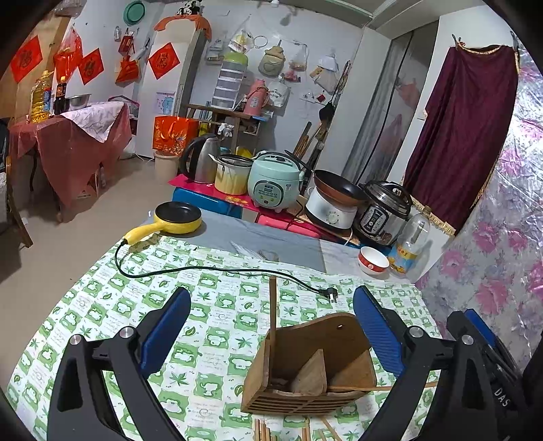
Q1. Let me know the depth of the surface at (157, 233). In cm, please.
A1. It's 53.6 centimeters away.

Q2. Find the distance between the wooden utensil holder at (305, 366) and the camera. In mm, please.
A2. 229 millimeters.

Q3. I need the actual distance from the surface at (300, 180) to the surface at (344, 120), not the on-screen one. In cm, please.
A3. Approximately 151.4 centimeters.

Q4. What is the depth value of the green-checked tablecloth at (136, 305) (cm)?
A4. Looks like 31.7 centimeters.

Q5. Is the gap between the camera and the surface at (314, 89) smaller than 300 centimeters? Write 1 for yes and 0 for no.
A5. 1

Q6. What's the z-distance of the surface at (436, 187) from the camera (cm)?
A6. Around 70.8 centimeters.

